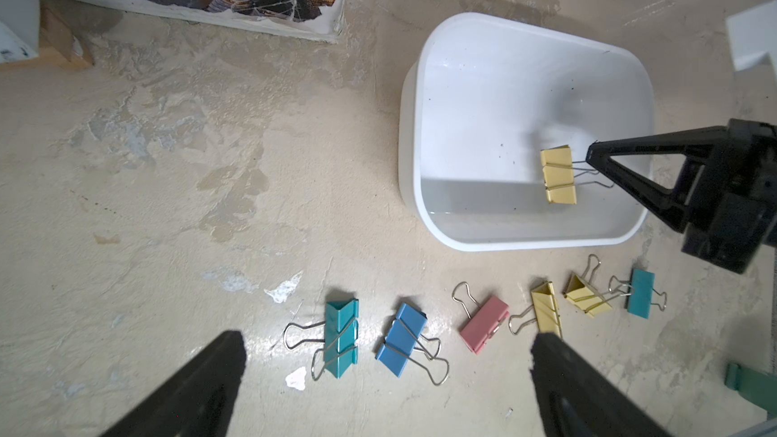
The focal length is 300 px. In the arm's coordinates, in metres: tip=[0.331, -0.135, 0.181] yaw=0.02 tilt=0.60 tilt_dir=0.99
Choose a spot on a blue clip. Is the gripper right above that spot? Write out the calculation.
Blue clip: at (406, 330)
Where the gripper would land: (319, 246)
Error right in the image ≈ 0.072 m
Error up in the image ≈ -0.071 m
Image right, in the arm's axes = (cos(yaw), sin(yaw)) = (cos(0.02), sin(0.02)) = (1.000, 0.020)
Image up, in the arm's axes = (-sin(yaw), cos(yaw)) = (-0.020, 1.000)
Move = error right × image right + error up × image up = 0.072 × (1.000, 0.020) + (-0.071) × (-0.020, 1.000) = (0.073, -0.070) m
New position = tip + move = (0.331, -0.135) + (0.073, -0.070) = (0.404, -0.205) m
Length of the move = √(0.073² + (-0.070)²) = 0.101 m
Lined up (within 0.02 m)? 0.101 ≥ 0.02, so no
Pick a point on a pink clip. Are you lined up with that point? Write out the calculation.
Pink clip: at (493, 313)
Where the gripper would land: (319, 246)
Error right in the image ≈ 0.159 m
Error up in the image ≈ -0.069 m
Image right, in the arm's axes = (cos(yaw), sin(yaw)) = (cos(0.02), sin(0.02)) = (1.000, 0.020)
Image up, in the arm's axes = (-sin(yaw), cos(yaw)) = (-0.020, 1.000)
Move = error right × image right + error up × image up = 0.159 × (1.000, 0.020) + (-0.069) × (-0.020, 1.000) = (0.160, -0.066) m
New position = tip + move = (0.331, -0.135) + (0.160, -0.066) = (0.491, -0.201) m
Length of the move = √(0.160² + (-0.066)²) = 0.173 m
Lined up (within 0.02 m)? 0.173 ≥ 0.02, so no
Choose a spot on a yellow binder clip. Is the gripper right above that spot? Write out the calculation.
Yellow binder clip: at (547, 317)
Where the gripper would land: (319, 246)
Error right in the image ≈ 0.227 m
Error up in the image ≈ -0.084 m
Image right, in the arm's axes = (cos(yaw), sin(yaw)) = (cos(0.02), sin(0.02)) = (1.000, 0.020)
Image up, in the arm's axes = (-sin(yaw), cos(yaw)) = (-0.020, 1.000)
Move = error right × image right + error up × image up = 0.227 × (1.000, 0.020) + (-0.084) × (-0.020, 1.000) = (0.229, -0.079) m
New position = tip + move = (0.331, -0.135) + (0.229, -0.079) = (0.560, -0.214) m
Length of the move = √(0.229² + (-0.079)²) = 0.242 m
Lined up (within 0.02 m)? 0.242 ≥ 0.02, so no
